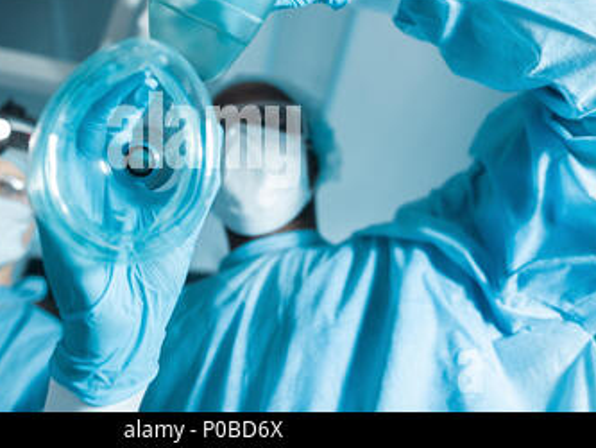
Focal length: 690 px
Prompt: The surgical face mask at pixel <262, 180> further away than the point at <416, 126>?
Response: No

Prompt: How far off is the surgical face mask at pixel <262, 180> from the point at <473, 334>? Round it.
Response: Straight line: 12 inches.

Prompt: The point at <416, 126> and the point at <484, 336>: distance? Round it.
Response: approx 15 inches

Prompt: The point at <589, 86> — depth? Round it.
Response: Maybe 26 inches.

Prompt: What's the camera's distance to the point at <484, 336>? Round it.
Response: It's about 29 inches away.

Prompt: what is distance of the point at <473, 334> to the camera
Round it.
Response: Close to 29 inches.

